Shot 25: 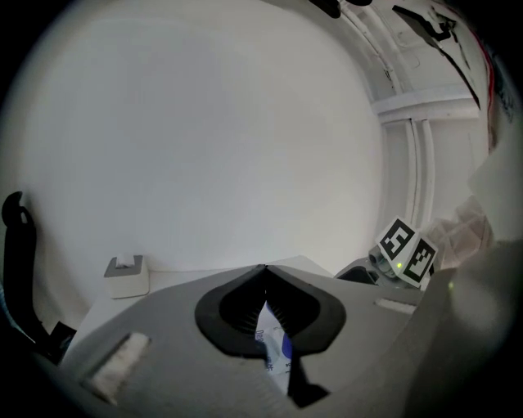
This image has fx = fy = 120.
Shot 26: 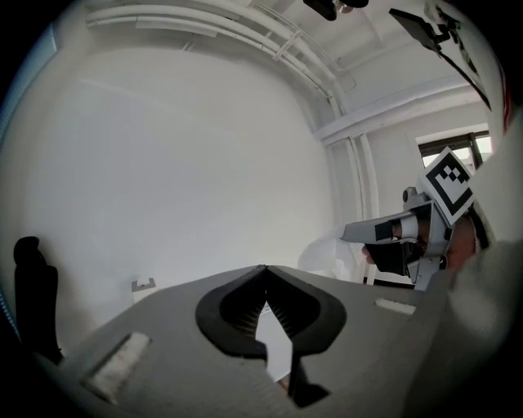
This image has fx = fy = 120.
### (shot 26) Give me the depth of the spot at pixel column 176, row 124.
55.3 centimeters

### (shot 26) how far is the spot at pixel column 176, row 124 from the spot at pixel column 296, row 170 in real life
96.9 centimeters

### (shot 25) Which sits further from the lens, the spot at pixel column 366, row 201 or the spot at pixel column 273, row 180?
The spot at pixel column 366, row 201

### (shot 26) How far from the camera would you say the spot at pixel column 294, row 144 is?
110.2 centimeters

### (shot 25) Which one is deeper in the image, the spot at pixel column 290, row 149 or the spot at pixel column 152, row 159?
The spot at pixel column 290, row 149

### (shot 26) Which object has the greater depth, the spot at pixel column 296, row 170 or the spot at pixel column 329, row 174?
The spot at pixel column 329, row 174

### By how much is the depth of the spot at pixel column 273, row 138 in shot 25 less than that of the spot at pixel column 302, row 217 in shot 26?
62.5 centimeters

